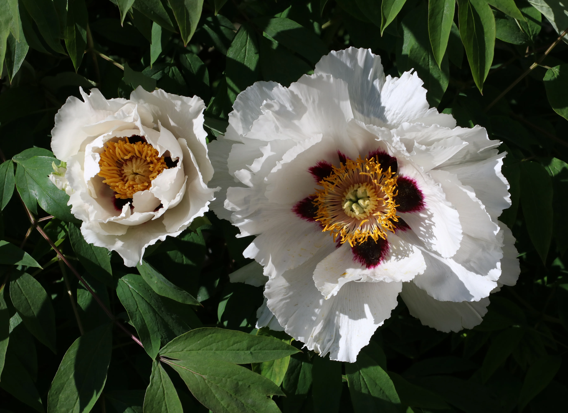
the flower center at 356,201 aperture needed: 52 mm.
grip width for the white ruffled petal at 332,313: 70 mm.
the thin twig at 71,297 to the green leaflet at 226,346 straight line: 107 mm.
